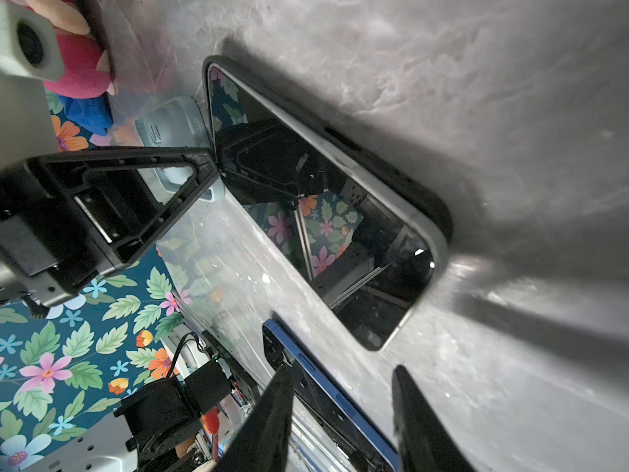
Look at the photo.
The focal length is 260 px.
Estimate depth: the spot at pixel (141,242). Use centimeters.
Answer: 16.6 cm.
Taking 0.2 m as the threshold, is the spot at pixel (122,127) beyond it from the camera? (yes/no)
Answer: Yes.
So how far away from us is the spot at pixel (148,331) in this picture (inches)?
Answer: 27.8 in.
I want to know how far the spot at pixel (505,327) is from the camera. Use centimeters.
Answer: 8.6 cm.
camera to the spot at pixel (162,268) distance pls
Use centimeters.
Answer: 70.9 cm.
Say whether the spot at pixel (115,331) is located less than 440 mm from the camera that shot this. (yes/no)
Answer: No.
